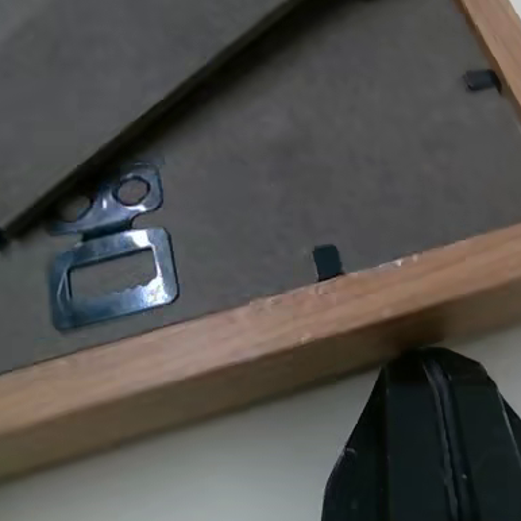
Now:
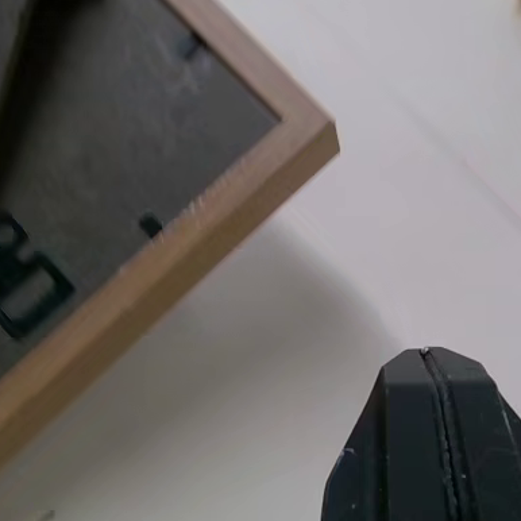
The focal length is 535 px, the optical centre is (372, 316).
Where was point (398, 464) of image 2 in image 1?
on the gripper
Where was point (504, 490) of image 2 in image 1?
on the gripper
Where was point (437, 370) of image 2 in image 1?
on the gripper
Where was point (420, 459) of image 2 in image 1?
on the gripper
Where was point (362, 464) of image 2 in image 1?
on the gripper
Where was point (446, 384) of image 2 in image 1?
on the gripper
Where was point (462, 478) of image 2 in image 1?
on the gripper
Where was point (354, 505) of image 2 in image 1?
on the gripper
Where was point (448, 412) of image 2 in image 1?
on the gripper
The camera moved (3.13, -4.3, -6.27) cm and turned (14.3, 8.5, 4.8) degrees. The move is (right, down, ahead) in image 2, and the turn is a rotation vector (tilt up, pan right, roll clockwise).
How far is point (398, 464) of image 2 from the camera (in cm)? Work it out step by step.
Match in image 1: it moves with the camera, so can't triangulate
Estimated depth ~ 6.4 cm
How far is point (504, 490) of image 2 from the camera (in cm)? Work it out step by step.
Match in image 1: it moves with the camera, so can't triangulate
Estimated depth ~ 6.2 cm
